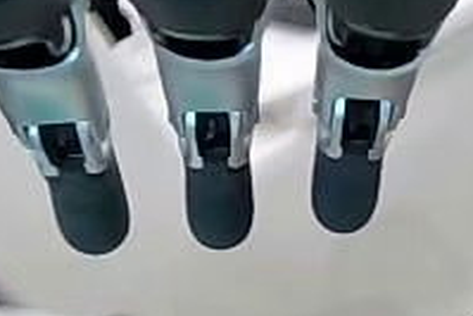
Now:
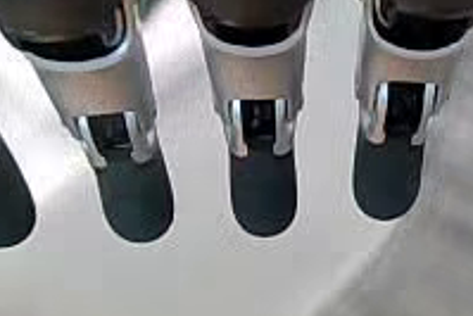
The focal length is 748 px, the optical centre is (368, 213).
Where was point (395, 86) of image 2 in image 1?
on the gripper
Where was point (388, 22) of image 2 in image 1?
on the gripper
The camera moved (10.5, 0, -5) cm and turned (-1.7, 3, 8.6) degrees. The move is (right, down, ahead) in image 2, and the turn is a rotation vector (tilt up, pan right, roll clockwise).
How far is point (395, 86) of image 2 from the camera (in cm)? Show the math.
In image 1: it moves with the camera, so can't triangulate
Estimated depth ~ 12.3 cm
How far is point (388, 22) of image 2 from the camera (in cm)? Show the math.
In image 1: it moves with the camera, so can't triangulate
Estimated depth ~ 10.6 cm
